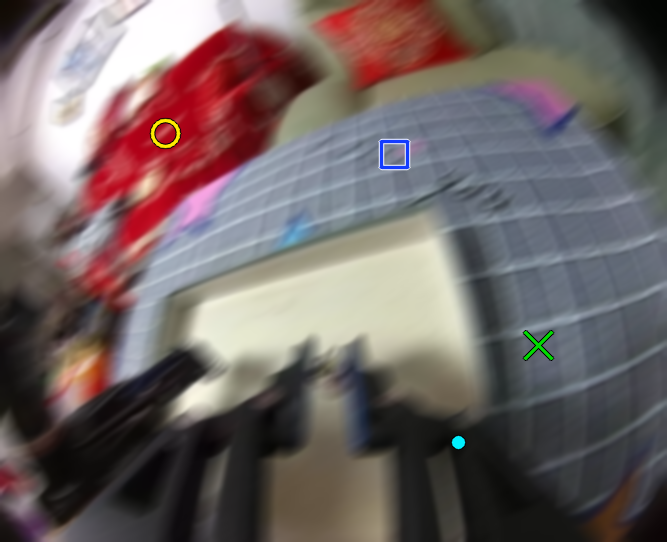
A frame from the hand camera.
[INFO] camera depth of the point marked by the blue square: 0.236 m.
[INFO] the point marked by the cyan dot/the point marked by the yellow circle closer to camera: The point marked by the cyan dot.
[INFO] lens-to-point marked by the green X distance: 0.110 m.
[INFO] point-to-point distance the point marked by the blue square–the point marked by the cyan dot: 0.257 m.
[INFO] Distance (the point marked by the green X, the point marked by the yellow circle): 1.879 m.
